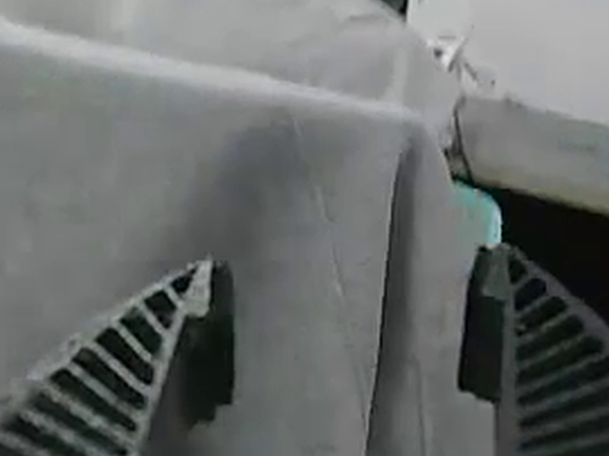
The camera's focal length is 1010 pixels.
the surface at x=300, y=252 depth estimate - 18.8 inches
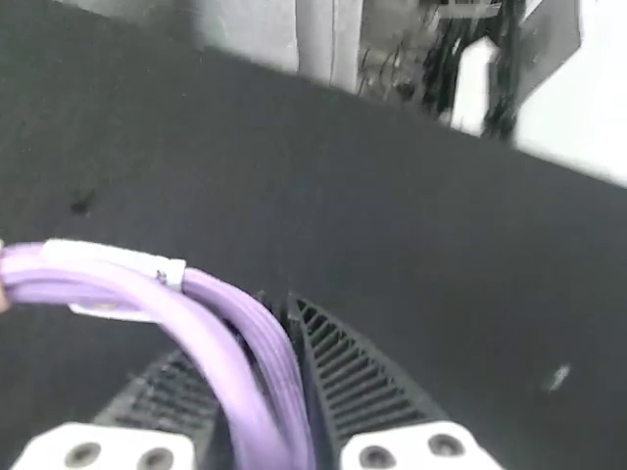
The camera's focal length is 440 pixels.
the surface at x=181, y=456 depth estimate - 2.9 inches
